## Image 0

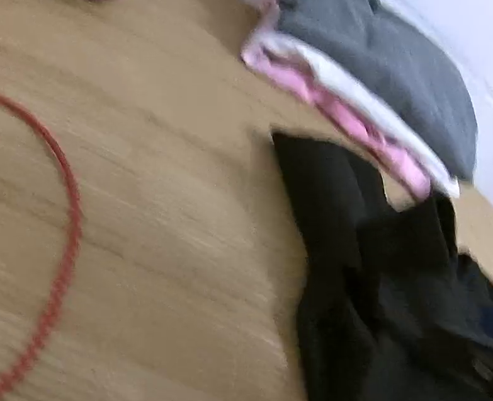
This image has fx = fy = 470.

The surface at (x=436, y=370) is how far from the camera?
0.294 m

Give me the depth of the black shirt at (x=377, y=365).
0.249 m

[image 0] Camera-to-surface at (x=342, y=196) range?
0.340 m

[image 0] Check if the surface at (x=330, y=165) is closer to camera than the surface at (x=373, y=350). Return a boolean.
false

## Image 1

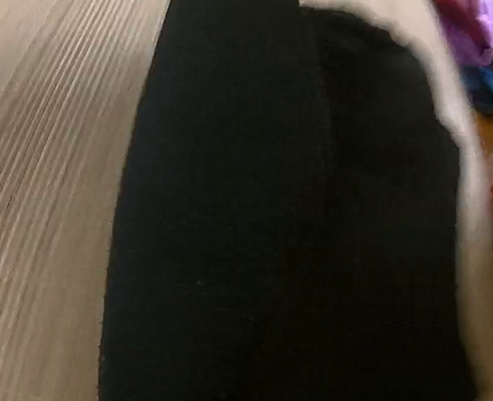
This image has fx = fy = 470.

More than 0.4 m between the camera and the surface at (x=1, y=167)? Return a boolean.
false

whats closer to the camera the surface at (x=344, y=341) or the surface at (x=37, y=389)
the surface at (x=37, y=389)

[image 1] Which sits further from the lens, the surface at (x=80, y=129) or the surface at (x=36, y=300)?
the surface at (x=80, y=129)

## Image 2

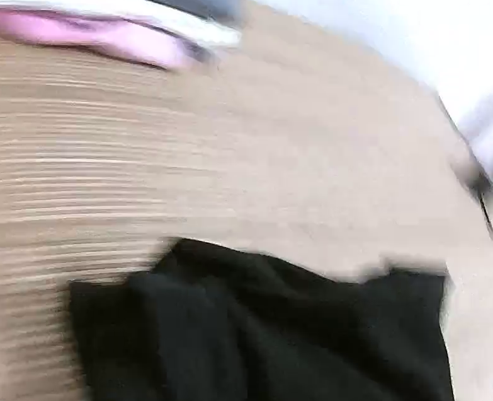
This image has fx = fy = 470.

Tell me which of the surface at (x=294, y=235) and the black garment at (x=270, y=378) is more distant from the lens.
the surface at (x=294, y=235)

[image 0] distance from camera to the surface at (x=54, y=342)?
0.153 m

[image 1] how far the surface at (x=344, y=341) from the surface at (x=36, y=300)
0.159 m

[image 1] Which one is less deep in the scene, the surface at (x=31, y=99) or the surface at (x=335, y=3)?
the surface at (x=31, y=99)

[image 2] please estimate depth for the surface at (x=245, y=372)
0.227 m

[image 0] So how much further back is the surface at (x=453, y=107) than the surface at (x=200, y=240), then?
0.326 m

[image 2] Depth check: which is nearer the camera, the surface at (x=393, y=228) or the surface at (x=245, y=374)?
the surface at (x=245, y=374)

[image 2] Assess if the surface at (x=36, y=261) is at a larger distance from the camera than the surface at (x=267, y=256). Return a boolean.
false

